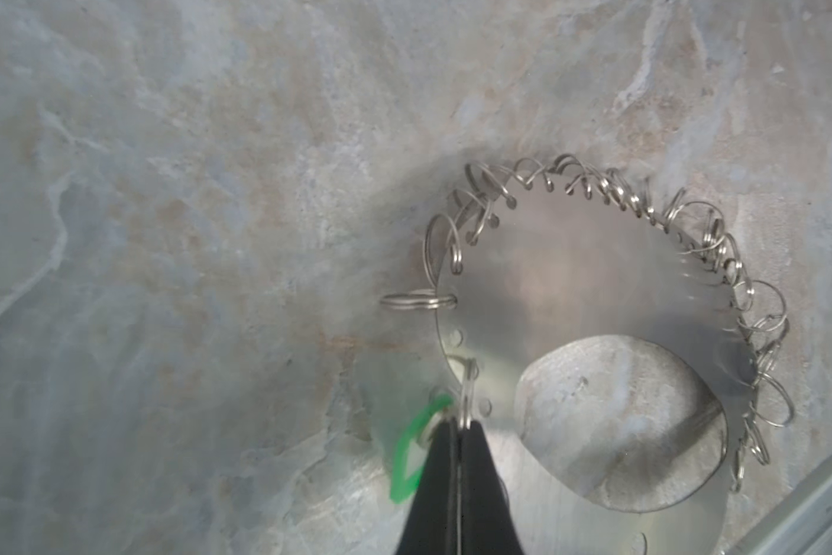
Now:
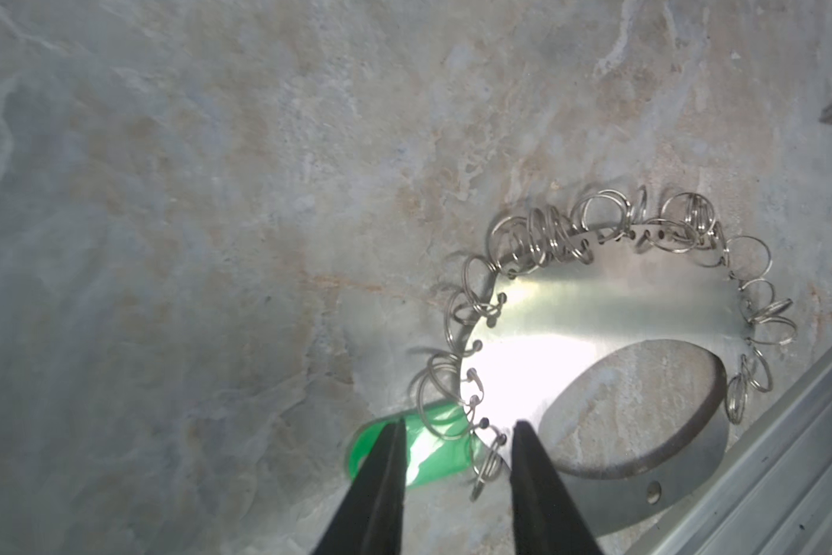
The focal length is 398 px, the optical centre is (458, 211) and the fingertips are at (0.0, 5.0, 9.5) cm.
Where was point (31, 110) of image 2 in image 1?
[80, 204]
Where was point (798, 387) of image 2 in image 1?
out of view
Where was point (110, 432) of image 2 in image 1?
[152, 490]
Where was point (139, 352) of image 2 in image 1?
[176, 416]
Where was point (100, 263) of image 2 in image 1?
[141, 336]
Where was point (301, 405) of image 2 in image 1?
[323, 462]
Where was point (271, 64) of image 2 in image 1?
[287, 138]
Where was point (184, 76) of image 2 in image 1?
[209, 159]
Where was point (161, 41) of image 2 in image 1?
[187, 128]
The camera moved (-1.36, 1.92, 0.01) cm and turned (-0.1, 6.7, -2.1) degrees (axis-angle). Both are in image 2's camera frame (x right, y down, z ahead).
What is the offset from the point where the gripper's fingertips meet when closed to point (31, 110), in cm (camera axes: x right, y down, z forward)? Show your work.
Same point in image 1: (80, 204)
Lens distortion: small
Corrected for the turn = (80, 204) rotated by (0.1, -6.7, 2.1) degrees = (-19, 186)
Disparity in y = 186 - 110 = 76 px
Pixels from centre = 186 - 211 = -25 px
Depth = (focal length · move down - pixels from centre · move ahead) / disparity = (398 · 1.92 - (-25) · 0.01) / 76 = (764.16 - (-0.25)) / 76 = 764.41 / 76 = 10.1 cm
Right of the camera ≈ -10.9 cm
Down from the camera ≈ -2.4 cm
From the fingertips = (right, down, depth) - fingertips = (-10.9, -2.4, 10.1) - (0.0, 5.0, 9.5) = (-10.9, -7.4, 0.6) cm
Between the fingers? no
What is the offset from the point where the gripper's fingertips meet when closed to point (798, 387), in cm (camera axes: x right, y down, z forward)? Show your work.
Same point in image 1: out of view, so can't triangulate
Estimated depth ≈ 23.5 cm
Right of the camera ≈ 20.1 cm
Down from the camera ≈ 9.7 cm
From the fingertips = (right, down, depth) - fingertips = (20.1, 9.7, 23.5) - (0.0, 5.0, 9.5) = (20.1, 4.7, 14.0) cm
Between the fingers? no
